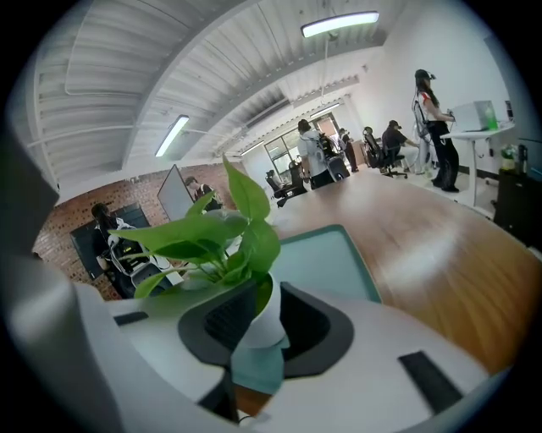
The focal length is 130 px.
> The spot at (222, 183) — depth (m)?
4.5
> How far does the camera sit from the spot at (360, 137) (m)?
4.3
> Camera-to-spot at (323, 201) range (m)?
0.6
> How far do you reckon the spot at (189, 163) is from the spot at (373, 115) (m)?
6.2
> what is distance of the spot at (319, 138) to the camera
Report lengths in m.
1.6
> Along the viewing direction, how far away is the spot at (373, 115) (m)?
2.9
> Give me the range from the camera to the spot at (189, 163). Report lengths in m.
3.5
